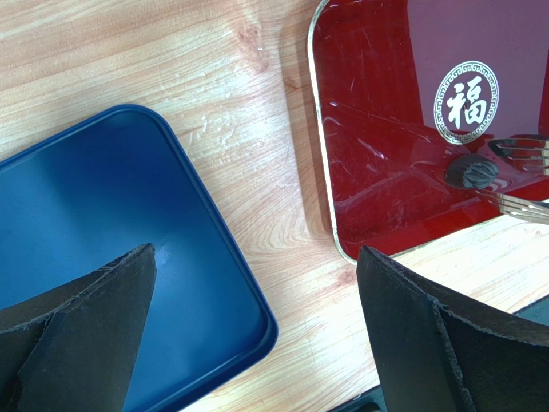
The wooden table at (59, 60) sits 17.6 centimetres from the camera.
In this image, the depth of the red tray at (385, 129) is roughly 24.6 centimetres.
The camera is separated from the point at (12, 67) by 17.0 centimetres.
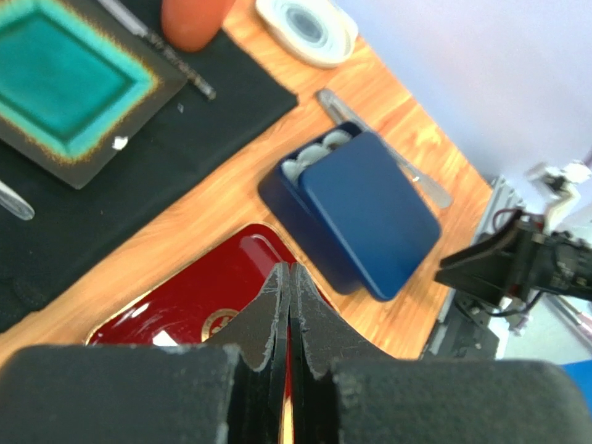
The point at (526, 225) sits 42.4 centimetres from the camera.
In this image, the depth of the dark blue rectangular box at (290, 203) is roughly 47.8 centimetres.
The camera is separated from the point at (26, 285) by 31.6 centimetres.
